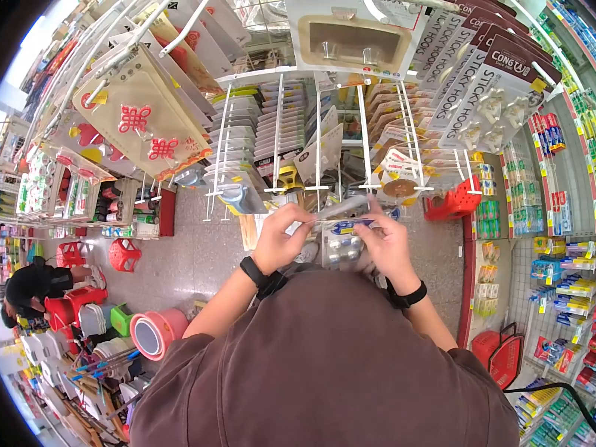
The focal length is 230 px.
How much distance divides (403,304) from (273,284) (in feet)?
0.78

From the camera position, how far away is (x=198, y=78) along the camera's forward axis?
268 millimetres

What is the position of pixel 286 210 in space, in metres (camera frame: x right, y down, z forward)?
(-0.018, -0.021, 0.366)

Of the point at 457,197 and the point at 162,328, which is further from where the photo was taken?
the point at 162,328

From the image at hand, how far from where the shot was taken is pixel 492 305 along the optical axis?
106.9cm

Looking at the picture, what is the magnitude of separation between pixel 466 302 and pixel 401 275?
58.44 inches

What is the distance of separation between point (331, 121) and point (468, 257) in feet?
5.14

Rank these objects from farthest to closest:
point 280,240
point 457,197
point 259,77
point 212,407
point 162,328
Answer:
1. point 162,328
2. point 457,197
3. point 259,77
4. point 280,240
5. point 212,407

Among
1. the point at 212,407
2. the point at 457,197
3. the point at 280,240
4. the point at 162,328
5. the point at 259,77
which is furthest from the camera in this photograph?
the point at 162,328

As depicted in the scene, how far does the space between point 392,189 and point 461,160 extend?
0.588 feet

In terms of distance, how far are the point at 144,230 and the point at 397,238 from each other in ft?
6.04

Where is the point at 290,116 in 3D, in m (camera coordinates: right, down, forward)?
(-0.018, -0.218, 0.434)

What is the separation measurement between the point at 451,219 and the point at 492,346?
1011 mm

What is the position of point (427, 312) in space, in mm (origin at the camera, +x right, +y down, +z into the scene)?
(224, 156, 334)

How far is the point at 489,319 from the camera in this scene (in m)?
1.17

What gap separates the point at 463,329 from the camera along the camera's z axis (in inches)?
49.02

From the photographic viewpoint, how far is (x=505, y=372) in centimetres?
86.6

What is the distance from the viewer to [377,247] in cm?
35.4

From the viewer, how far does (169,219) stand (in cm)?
163.4

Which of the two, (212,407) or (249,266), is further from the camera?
(249,266)

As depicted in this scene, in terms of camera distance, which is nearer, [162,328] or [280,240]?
[280,240]

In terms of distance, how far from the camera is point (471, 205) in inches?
43.63

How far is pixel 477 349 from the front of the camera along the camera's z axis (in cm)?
100.3
